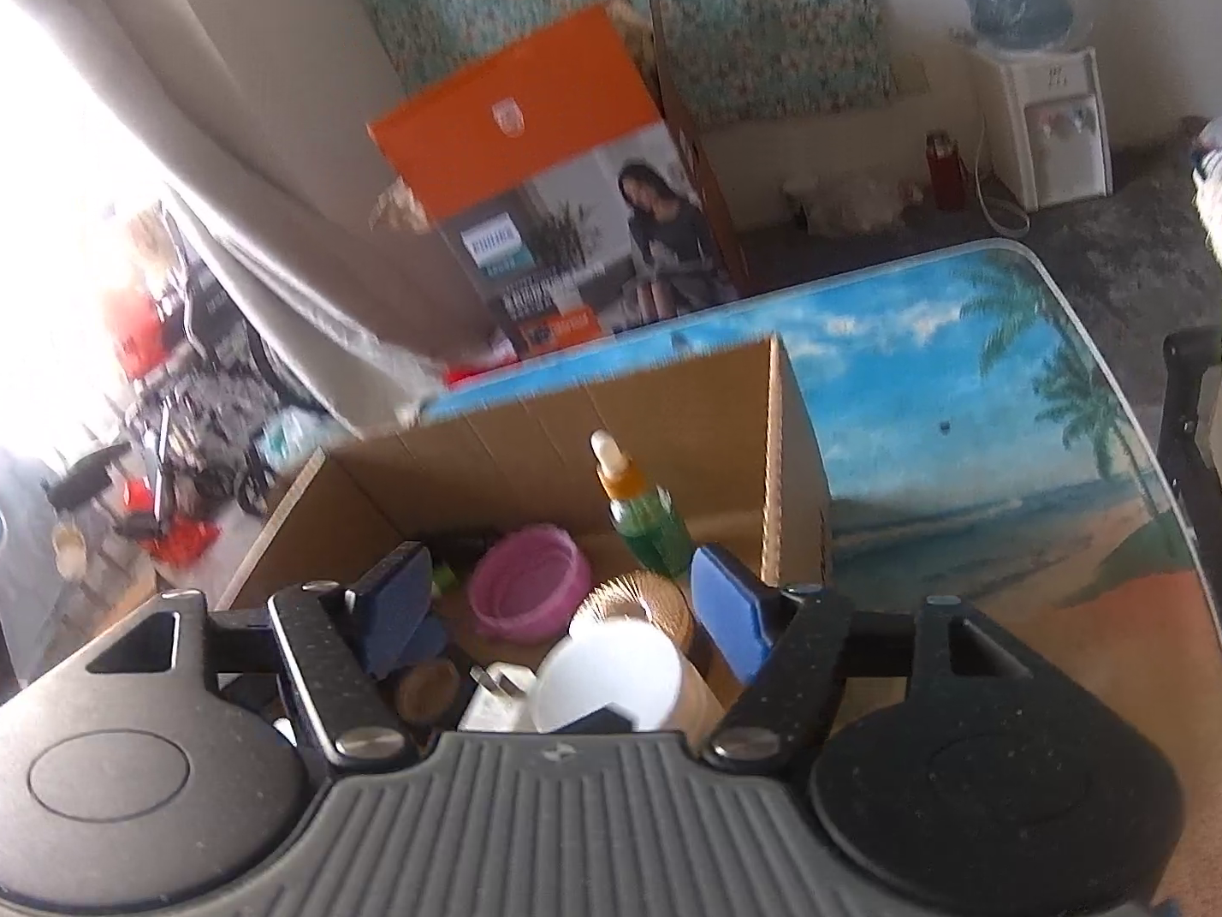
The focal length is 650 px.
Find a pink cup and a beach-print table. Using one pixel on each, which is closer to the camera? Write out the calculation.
Pink cup: pixel (530, 581), depth ~ 39.4 cm
Beach-print table: pixel (979, 414), depth ~ 32.5 cm
Compare the depths: 32.5 < 39.4
Closer: beach-print table
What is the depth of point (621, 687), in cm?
19.1
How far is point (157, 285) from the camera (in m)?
1.993
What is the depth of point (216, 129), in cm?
119.0
